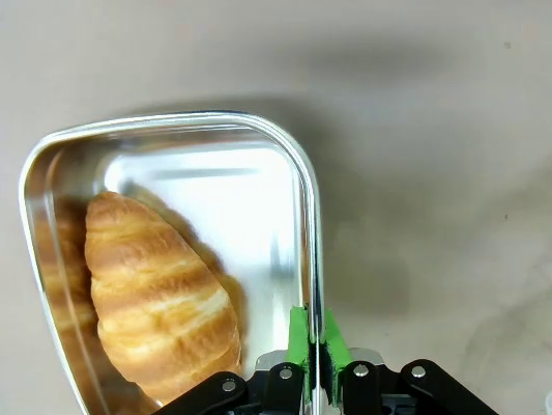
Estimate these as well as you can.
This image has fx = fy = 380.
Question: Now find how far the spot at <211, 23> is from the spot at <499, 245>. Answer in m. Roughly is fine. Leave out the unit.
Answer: 0.18

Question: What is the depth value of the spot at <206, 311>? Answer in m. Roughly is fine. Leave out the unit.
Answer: 0.16

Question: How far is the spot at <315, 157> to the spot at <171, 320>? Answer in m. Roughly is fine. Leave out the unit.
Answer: 0.10

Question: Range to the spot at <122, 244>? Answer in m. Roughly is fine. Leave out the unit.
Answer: 0.16

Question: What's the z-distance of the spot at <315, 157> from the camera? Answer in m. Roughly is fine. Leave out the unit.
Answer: 0.17

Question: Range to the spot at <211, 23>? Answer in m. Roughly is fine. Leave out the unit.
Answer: 0.16

